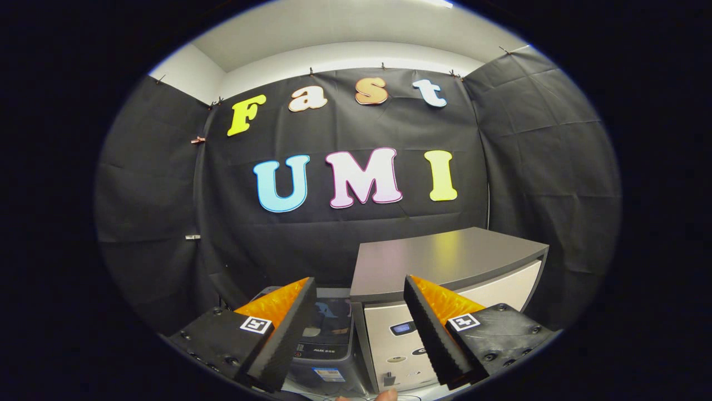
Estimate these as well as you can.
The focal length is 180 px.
The z-distance from the camera to the point at (307,151) is 34.9 inches.
The point at (335,252) has a depth from the camera of 34.6 inches.
The camera sees the point at (373,79) at a depth of 35.8 inches.
The point at (398,193) and the point at (480,144) are 26.2 inches apart.
The straight-line distance between the point at (335,252) and the point at (319,164) is 20.3 inches.
The depth of the point at (398,193) is 34.7 inches.
The camera's distance to the point at (480,144) comes out to 34.8 inches.
